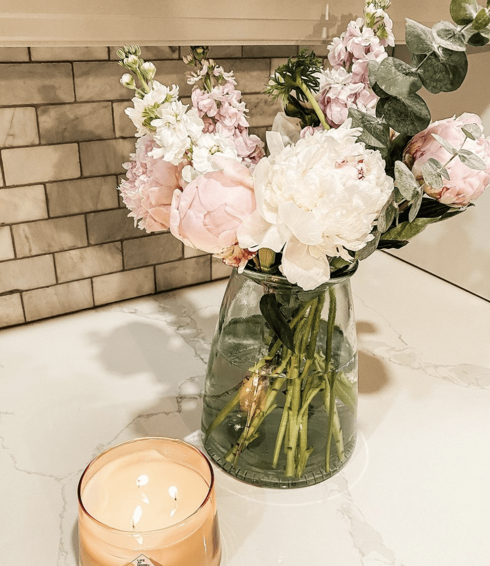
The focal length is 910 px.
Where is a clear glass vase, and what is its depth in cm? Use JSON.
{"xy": [282, 380], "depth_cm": 97.4}
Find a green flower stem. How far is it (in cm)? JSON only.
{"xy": [330, 372], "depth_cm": 98.9}
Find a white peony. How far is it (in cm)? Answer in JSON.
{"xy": [316, 202], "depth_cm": 80.1}
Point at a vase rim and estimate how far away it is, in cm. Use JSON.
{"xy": [287, 283], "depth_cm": 91.9}
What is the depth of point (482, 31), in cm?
83.2
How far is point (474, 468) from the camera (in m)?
1.068
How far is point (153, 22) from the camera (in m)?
0.930
